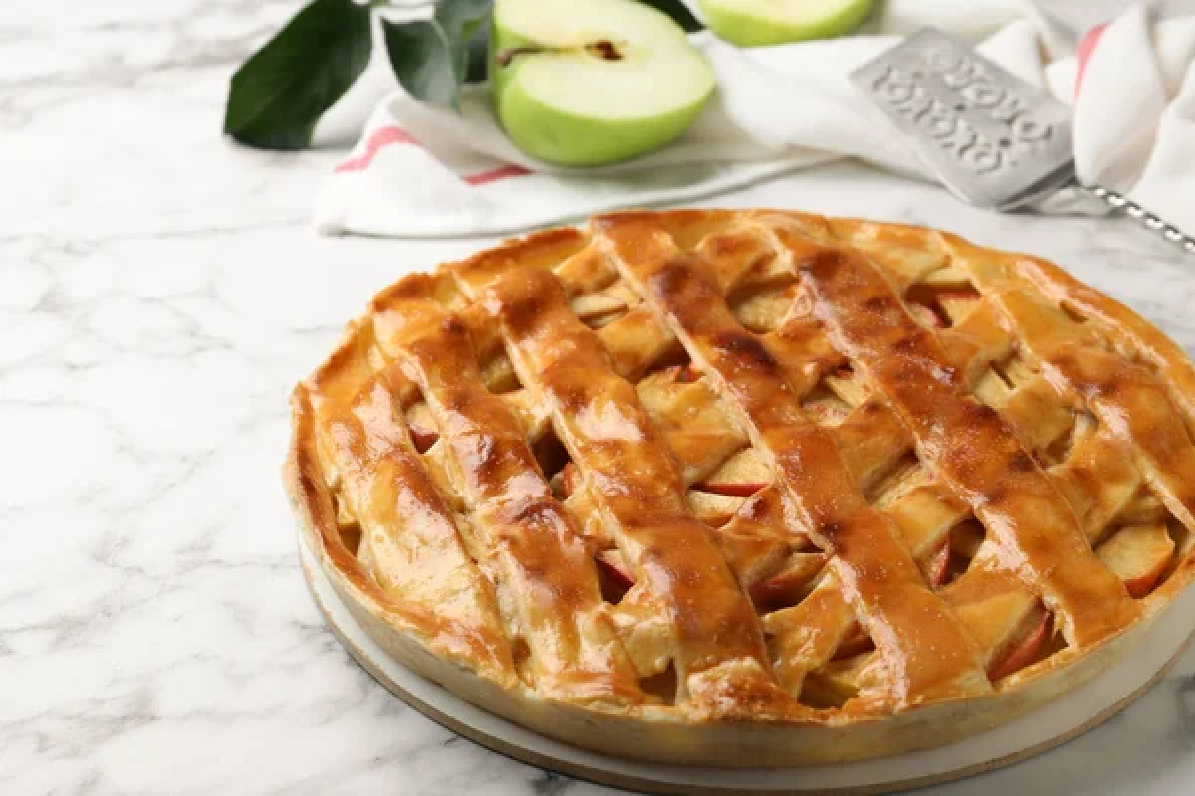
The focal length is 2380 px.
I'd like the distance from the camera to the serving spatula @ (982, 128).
Measured from the camera, the serving spatula @ (982, 128) is 80.0 centimetres away.
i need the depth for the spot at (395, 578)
The estimated depth of the spot at (395, 578) from the camera is 61.2 centimetres.
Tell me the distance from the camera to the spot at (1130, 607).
The spot at (1130, 607) appears at a camera distance of 60.1 centimetres.
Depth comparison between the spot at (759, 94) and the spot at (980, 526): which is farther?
In terms of distance to the camera, between the spot at (759, 94) and the spot at (980, 526) the larger belongs to the spot at (759, 94).
